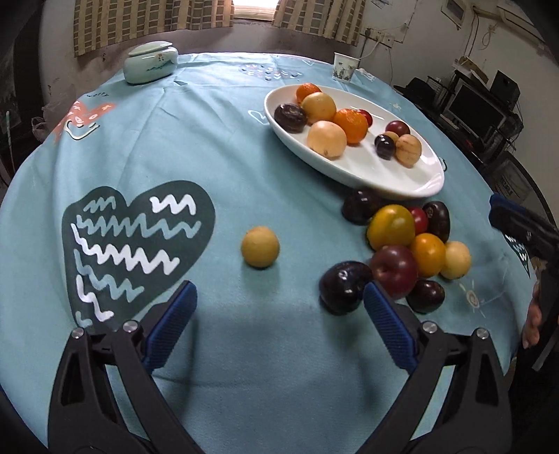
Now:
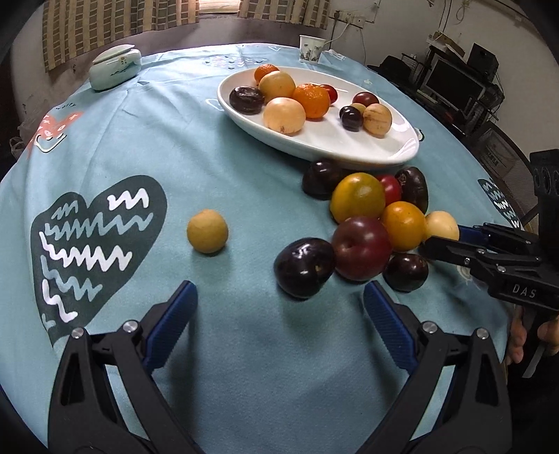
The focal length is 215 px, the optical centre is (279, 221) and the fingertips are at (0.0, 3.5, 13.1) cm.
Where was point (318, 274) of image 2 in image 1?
[359, 294]
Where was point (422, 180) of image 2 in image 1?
[446, 215]
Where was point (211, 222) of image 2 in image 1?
[267, 240]
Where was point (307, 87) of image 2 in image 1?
[349, 113]
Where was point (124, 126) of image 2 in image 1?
[163, 126]
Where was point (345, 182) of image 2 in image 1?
[382, 213]
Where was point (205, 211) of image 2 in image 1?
[261, 228]
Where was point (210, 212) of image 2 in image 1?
[266, 230]
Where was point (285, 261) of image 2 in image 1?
[332, 280]
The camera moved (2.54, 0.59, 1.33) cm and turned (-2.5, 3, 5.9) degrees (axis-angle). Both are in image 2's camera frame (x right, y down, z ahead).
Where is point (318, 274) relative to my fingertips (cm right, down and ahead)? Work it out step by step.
Match in image 1: (359, 294)
Lens distortion: too large to triangulate
Depth ~ 10.9 cm
Right of the camera ~ 2.1 cm
Down from the camera ~ 2.8 cm
From the fingertips = (right, down, depth) - fingertips = (2.1, 2.8, 10.9) - (0.0, 3.5, 13.1) = (2.1, -0.7, -2.2) cm
Between the fingers? maybe
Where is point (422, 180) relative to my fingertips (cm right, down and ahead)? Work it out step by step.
Match in image 1: (446, 215)
Lens distortion: too large to triangulate
Depth ~ 14.9 cm
Right of the camera ~ 12.0 cm
Down from the camera ~ -3.4 cm
From the fingertips = (right, down, depth) - fingertips = (12.0, -3.4, 14.9) - (0.0, 3.5, 13.1) = (12.0, -6.9, 1.8) cm
Between the fingers? no
